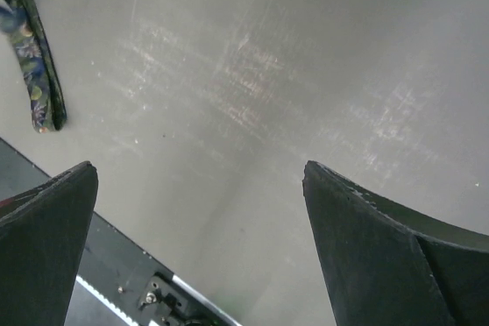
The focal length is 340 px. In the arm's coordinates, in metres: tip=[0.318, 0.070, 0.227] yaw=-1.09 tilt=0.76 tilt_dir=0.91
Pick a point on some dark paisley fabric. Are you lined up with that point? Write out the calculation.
Dark paisley fabric: at (18, 21)
Spot straight below the gripper: (281, 105)
Offset right in the image ~ -0.335 m
Offset up in the image ~ 0.090 m
Image right, in the arm's axes = (cos(yaw), sin(yaw)) = (cos(-1.09), sin(-1.09)) = (0.462, -0.887)
Image up, in the arm's axes = (-sin(yaw), cos(yaw)) = (0.887, 0.462)
Move = offset right * image right + offset up * image up = -0.335 * (0.462, -0.887) + 0.090 * (0.887, 0.462) = (-0.075, 0.339) m
Target = tip + move = (0.318, 0.070) + (-0.075, 0.339) = (0.243, 0.409) m
Distance to move = sqrt((-0.075)**2 + 0.339**2) = 0.347 m
Lined up (within 0.02 m)? 0.347 >= 0.02, so no
